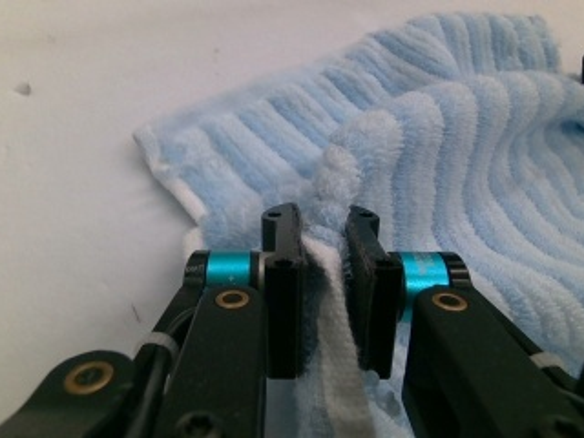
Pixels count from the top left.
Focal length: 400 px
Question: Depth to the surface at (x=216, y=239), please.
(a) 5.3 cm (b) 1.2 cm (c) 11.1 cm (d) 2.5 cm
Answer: c

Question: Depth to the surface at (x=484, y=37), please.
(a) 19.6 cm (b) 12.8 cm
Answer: a

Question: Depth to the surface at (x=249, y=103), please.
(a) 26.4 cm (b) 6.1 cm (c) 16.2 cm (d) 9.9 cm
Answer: c

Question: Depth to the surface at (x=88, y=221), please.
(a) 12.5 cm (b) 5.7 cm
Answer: a

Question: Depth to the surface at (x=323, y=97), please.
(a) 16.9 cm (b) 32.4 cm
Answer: a

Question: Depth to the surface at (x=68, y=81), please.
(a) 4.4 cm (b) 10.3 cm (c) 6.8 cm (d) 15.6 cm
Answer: d

